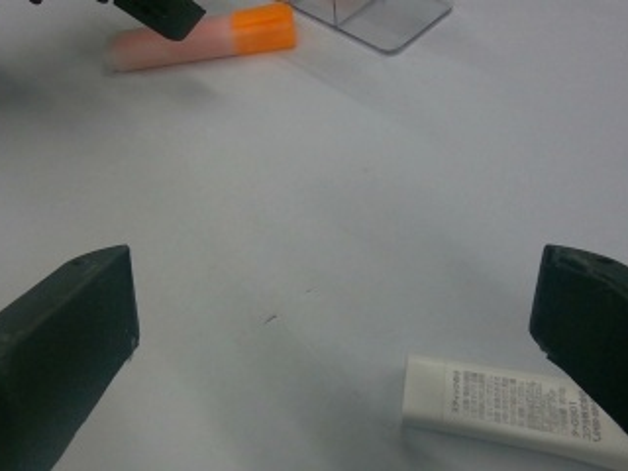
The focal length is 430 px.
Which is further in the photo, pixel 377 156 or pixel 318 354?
pixel 377 156

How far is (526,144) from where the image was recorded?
198mm

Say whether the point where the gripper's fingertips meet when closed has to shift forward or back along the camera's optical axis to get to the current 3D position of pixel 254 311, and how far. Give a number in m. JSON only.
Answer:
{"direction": "forward", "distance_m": 0.057}

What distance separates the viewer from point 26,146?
23.3cm

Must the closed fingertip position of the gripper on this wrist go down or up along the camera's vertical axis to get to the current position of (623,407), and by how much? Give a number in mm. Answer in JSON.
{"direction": "down", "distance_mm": 22}

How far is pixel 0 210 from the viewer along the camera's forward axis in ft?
0.691

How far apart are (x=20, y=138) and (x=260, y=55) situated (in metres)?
0.147

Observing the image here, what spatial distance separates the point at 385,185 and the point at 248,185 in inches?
2.52

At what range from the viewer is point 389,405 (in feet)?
0.482

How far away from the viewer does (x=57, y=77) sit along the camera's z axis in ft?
0.865

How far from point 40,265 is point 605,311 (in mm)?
211

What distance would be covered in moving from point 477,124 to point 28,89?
0.878ft

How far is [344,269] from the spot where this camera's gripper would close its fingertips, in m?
0.063

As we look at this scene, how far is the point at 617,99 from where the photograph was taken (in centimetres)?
20.6

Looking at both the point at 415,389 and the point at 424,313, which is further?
the point at 424,313

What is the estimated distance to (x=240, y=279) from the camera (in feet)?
0.581

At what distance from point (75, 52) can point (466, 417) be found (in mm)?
307

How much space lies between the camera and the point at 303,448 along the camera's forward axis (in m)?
0.142

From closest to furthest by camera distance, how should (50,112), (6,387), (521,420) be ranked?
(6,387) < (521,420) < (50,112)

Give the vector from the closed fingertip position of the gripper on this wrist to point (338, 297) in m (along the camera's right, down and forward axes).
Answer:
(0.006, 0.018, 0.056)

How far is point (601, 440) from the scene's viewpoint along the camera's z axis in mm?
117

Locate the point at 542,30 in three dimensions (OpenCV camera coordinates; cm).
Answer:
(12.4, -11.2, 23.6)

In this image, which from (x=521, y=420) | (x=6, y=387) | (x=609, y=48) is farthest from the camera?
(x=609, y=48)

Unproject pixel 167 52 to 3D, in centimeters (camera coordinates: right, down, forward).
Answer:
(-8.6, -10.8, 24.7)

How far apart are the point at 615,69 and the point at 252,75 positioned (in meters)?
0.186

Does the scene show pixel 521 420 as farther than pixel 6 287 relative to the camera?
No

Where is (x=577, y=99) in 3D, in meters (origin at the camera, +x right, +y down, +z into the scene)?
(0.126, -0.065, 0.209)
